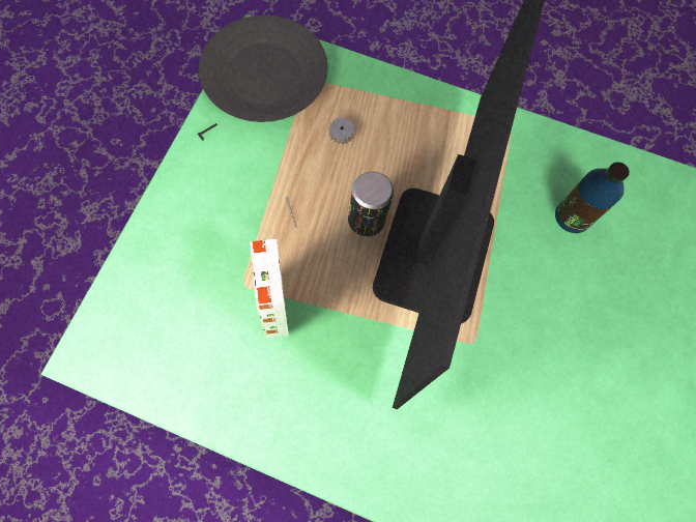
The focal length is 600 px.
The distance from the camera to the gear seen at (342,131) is 110 cm.
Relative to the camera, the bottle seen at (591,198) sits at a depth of 97 cm.
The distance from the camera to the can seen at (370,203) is 94 cm.
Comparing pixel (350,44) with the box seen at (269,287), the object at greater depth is pixel (350,44).
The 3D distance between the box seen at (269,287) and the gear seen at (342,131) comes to 41 cm.
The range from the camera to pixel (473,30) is 212 cm.
